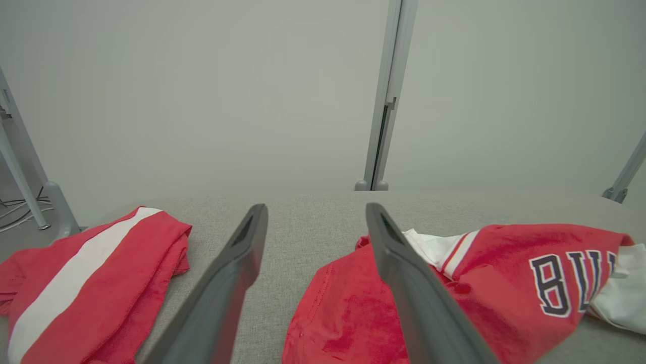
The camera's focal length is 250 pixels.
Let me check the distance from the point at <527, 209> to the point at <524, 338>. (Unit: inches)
~14.4in
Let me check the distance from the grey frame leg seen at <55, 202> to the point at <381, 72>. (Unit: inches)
~41.5in
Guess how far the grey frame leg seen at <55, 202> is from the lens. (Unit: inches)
~28.3in
